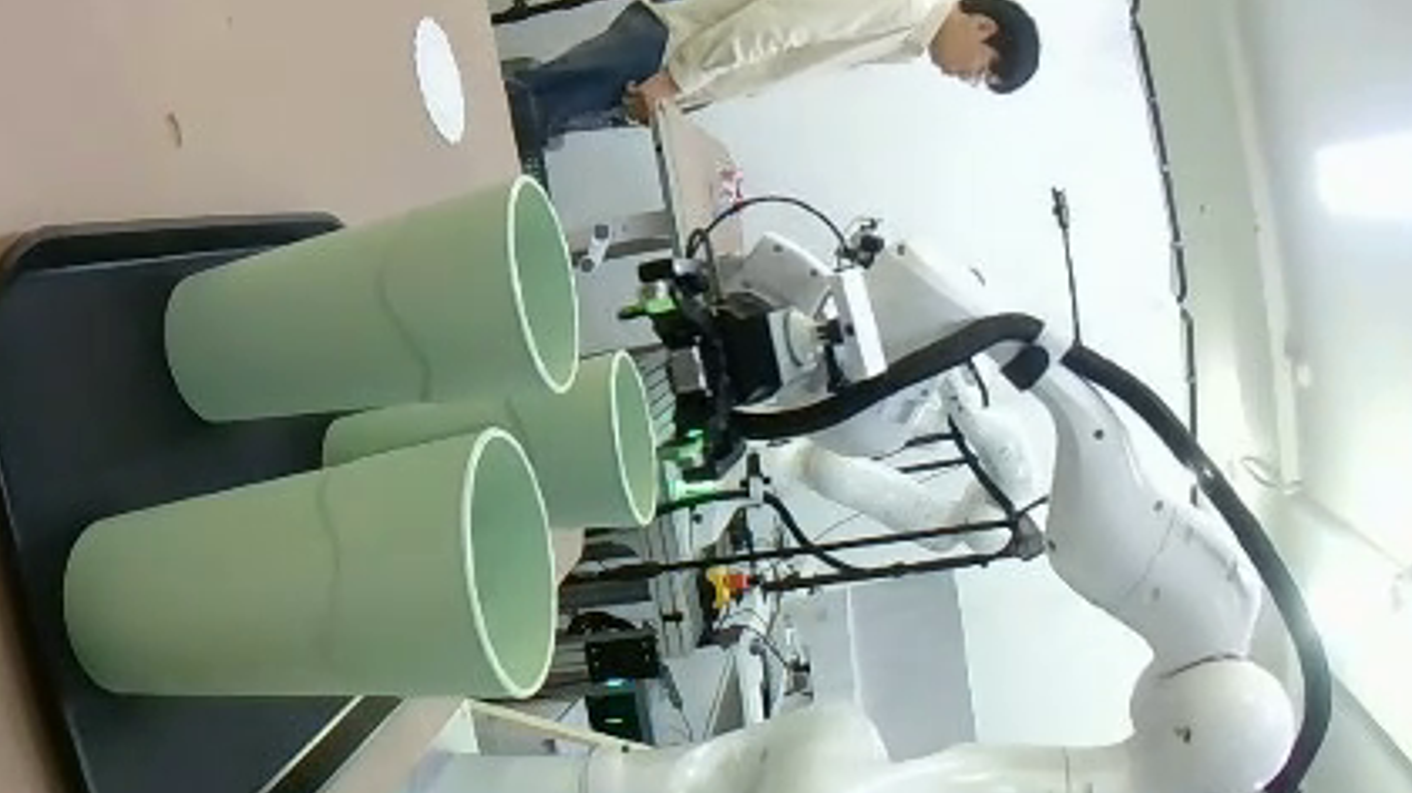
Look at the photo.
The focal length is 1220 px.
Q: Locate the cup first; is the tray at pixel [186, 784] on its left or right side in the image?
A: left
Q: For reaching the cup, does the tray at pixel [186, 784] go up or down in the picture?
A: up
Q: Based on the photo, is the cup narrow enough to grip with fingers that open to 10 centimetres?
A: Yes.
